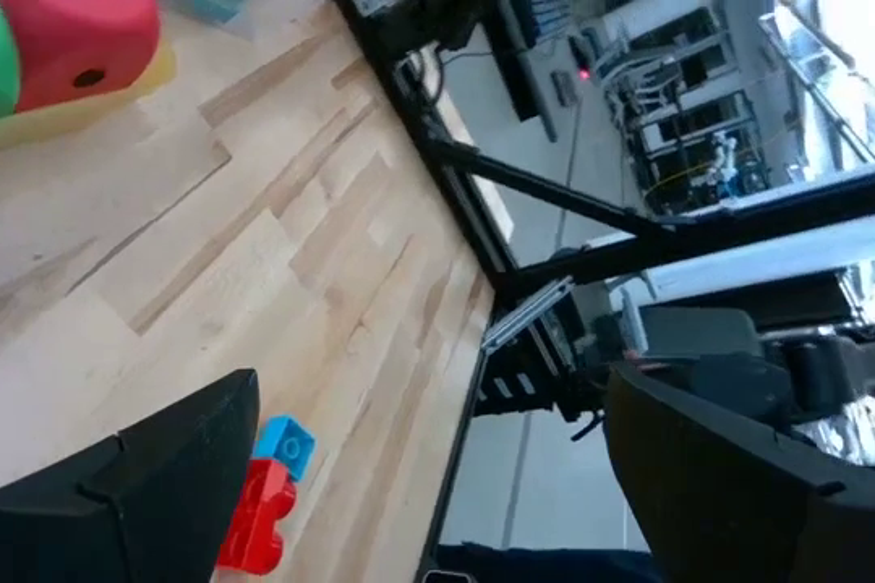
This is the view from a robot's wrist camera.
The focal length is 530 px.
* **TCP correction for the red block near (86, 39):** 5in left, 3in up
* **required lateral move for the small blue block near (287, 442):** Left
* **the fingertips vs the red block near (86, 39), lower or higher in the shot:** Lower
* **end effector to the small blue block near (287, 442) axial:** 8in
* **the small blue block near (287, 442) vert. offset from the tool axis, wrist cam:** 6in down
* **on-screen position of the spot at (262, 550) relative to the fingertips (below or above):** Below
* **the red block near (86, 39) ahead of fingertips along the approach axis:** 6in
